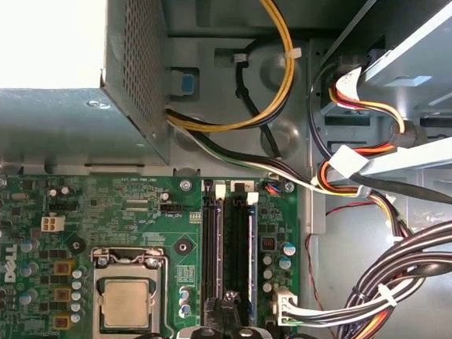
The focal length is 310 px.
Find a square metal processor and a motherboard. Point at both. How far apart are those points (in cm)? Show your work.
Square metal processor: pixel (125, 304), depth ≈ 21.0 cm
Motherboard: pixel (83, 264), depth ≈ 21.5 cm
Gap across the image ≈ 4.0 cm
Depth gap = 21.5 - 21.0 = 0.5 cm
Distance = sqrt(gap across the image^2 + depth gap^2) = sqrt(4.0^2 + 0.5^2) = 4.0 cm
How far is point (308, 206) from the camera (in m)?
0.228
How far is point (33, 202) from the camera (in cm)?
21.9
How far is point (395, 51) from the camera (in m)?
0.140
